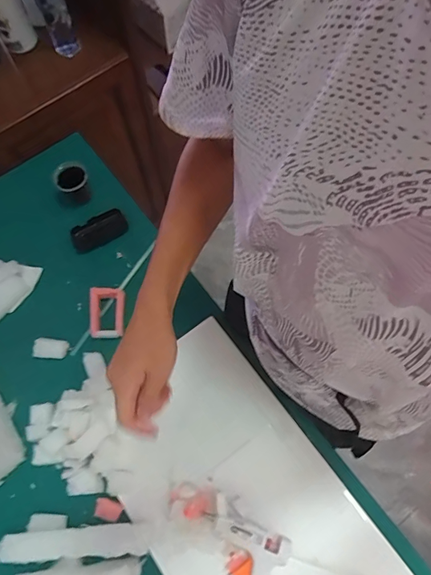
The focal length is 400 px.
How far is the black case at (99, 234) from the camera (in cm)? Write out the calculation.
Edges: (72, 244), (125, 217)
Actual size ≈ 12.0 cm
Apparent size = √((125 − 72)² + (244 − 217)²) = 59 px
Depth = focal length × actual size / apparent size = 400 × 12.0 / 59 = 81.4 cm
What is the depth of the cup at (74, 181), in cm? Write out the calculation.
Edges: (72, 162), (73, 205)
Actual size ≈ 8.7 cm
Apparent size = √((73 − 72)² + (205 − 162)²) = 43 px
Depth = focal length × actual size / apparent size = 400 × 8.7 / 43 = 80.9 cm
